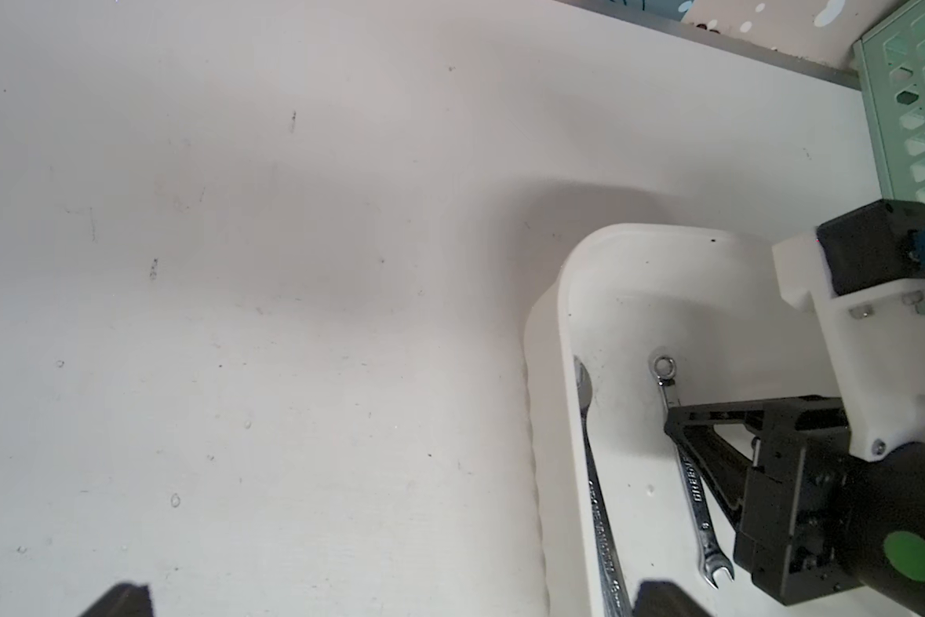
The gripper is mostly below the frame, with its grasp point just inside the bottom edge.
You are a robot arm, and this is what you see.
Am I, at my fingertips, closer than 60 centimetres to the wrench at (715, 564)? Write 1 for yes and 0 for no. 1
